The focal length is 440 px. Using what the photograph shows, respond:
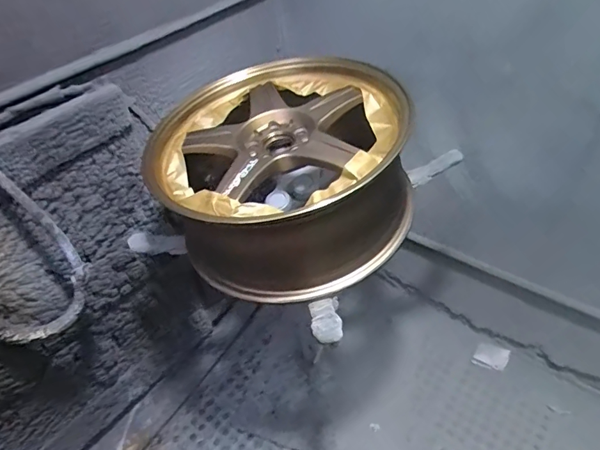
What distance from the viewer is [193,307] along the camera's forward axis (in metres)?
1.510

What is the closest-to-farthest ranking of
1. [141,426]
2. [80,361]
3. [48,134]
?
[48,134], [80,361], [141,426]

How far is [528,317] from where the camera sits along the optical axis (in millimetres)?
1525

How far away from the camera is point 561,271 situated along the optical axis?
3.985ft

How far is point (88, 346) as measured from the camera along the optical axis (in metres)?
1.124

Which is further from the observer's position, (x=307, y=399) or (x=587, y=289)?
(x=307, y=399)

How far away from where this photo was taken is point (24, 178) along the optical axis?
84.7 cm

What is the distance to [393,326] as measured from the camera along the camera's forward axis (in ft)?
5.444

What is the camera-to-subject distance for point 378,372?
153.9 cm

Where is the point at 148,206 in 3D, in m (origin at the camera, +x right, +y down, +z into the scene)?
(-0.384, -0.046, 1.124)

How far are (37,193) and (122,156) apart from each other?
198mm

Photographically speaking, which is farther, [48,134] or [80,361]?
[80,361]

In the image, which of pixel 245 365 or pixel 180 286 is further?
pixel 245 365

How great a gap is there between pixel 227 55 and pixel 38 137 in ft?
1.864

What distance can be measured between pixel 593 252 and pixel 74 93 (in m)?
1.272

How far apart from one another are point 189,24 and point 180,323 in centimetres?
90.7

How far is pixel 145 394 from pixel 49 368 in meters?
0.445

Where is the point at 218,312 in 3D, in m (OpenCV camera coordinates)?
(-0.304, 0.328, 1.657)

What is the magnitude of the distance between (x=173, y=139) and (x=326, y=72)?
369 millimetres

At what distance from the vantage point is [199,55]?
114.3cm

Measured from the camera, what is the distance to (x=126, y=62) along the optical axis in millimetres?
974

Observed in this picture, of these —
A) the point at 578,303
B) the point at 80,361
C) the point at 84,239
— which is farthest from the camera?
the point at 578,303

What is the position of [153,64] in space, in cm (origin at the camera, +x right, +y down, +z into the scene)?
(-34.7, -37.8, 105.0)
